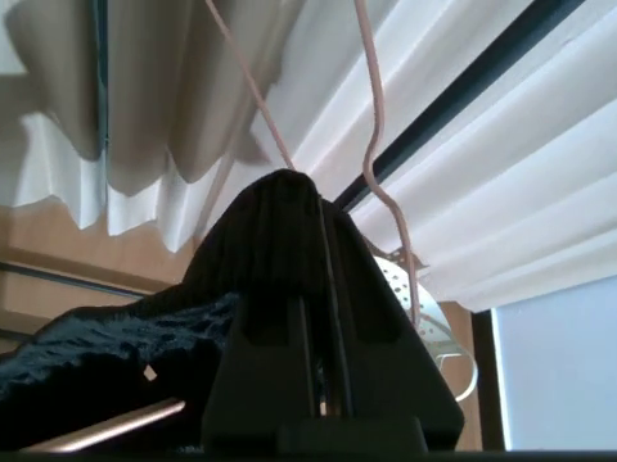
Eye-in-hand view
The distance between the lens and the point at (175, 125) is 0.800 m.
The range from the camera to the point at (127, 114) is 0.682 m.
Between the point at (464, 359) and the point at (564, 339), the one closer to the camera is the point at (464, 359).
Along the camera's viewing axis, the point at (607, 425) is 1.119 m out.
The photo places the point at (180, 203) at a depth of 0.985 m.
The range from the camera to the point at (473, 220) is 0.996 m.
As the crow flies, the point at (607, 425) to the point at (175, 125) is 1.287 m.
